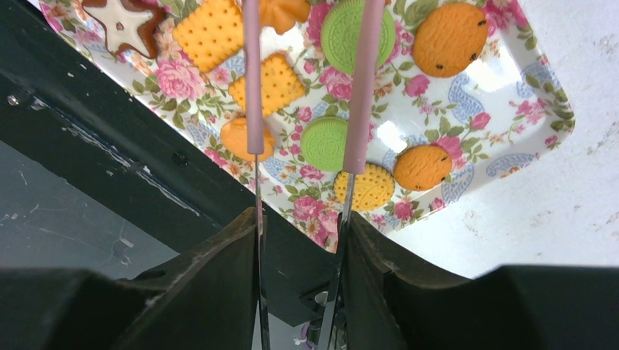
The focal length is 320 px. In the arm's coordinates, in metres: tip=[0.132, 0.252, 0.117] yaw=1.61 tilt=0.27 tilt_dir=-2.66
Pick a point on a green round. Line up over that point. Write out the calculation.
Green round: pixel (323, 138)
Spot straight below the gripper: (318, 121)
Offset right in the picture ≈ 0.005 m
Offset up in the picture ≈ -0.012 m
Picture right, in the arm's axes = (cos(yaw), sin(yaw)) = (cos(1.61), sin(1.61)) = (-0.039, 0.999)
Picture up, in the arm's axes = (-sin(yaw), cos(yaw)) = (-0.999, -0.039)
Move = offset right · picture right + offset up · picture up = 0.005 · (-0.039, 0.999) + (-0.012) · (-0.999, -0.039) = (0.012, 0.005) m
Target = tip + move = (0.132, 0.252) + (0.012, 0.005) = (0.144, 0.257) m
Distance to move = √(0.012² + 0.005²) = 0.013 m
Lined up already (within 0.02 m)? 0.013 < 0.02, so yes
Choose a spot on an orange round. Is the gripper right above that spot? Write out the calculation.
Orange round: pixel (422, 169)
Spot straight below the gripper: (318, 121)
Offset right in the picture ≈ 0.080 m
Offset up in the picture ≈ -0.035 m
Picture right, in the arm's axes = (cos(yaw), sin(yaw)) = (cos(1.61), sin(1.61)) = (-0.039, 0.999)
Picture up, in the arm's axes = (-sin(yaw), cos(yaw)) = (-0.999, -0.039)
Move = offset right · picture right + offset up · picture up = 0.080 · (-0.039, 0.999) + (-0.035) · (-0.999, -0.039) = (0.032, 0.081) m
Target = tip + move = (0.132, 0.252) + (0.032, 0.081) = (0.164, 0.333) m
Distance to move = √(0.032² + 0.081²) = 0.087 m
Lined up (within 0.02 m)? 0.087 ≥ 0.02, so no
